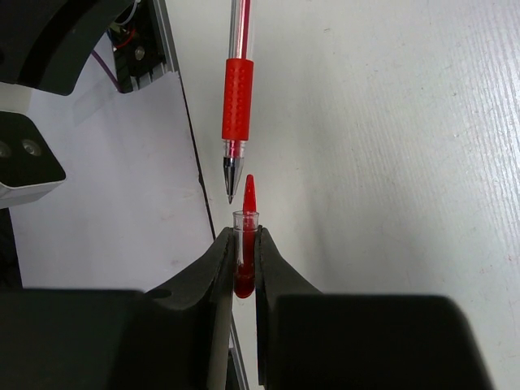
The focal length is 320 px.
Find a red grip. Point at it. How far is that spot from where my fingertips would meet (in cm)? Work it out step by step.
Where the fingertips would meet: pixel (246, 235), depth ≈ 14.9 cm
Red grip: pixel (239, 69), depth ≈ 11.4 cm
Ahead = object depth − fingertip depth = 11.4 − 14.9 = -3.5 cm
Right of the fingertips ≈ -0.1 cm
Down from the fingertips ≈ -6.3 cm
Total distance = √(ahead² + right² + down²) = √((-3.5)² + (-0.1)² + (-6.3)²) = 7.2 cm
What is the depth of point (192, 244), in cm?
43.5
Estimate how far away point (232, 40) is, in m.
0.114
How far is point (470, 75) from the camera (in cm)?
26.1
